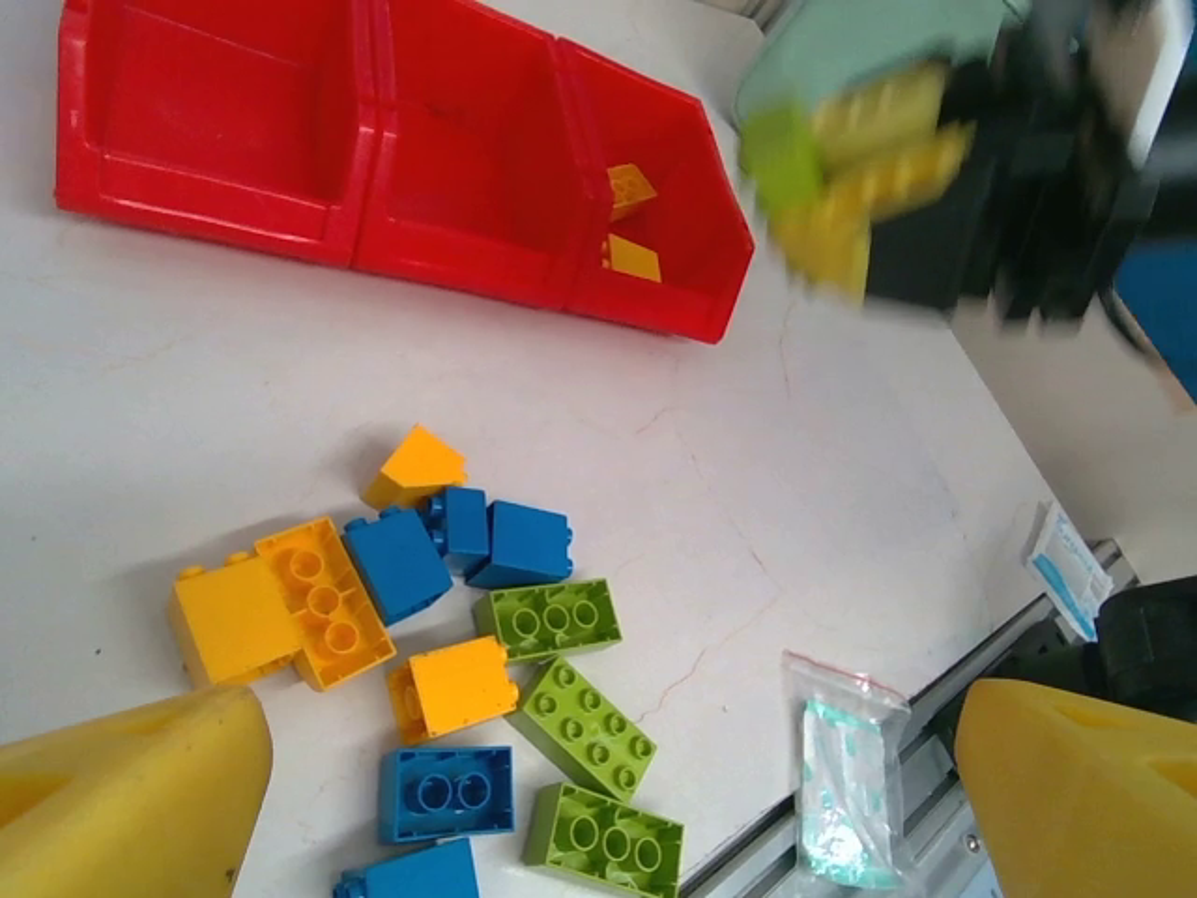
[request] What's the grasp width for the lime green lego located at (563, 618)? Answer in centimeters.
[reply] The lime green lego located at (563, 618): about 3.2 centimeters.
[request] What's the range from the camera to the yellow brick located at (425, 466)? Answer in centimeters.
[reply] It's roughly 32.7 centimeters from the lens.
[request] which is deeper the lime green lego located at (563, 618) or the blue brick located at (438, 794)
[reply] The lime green lego is further away.
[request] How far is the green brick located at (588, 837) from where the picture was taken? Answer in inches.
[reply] That's 11.9 inches.
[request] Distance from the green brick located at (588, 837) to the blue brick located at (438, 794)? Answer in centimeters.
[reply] Just about 6.7 centimeters.
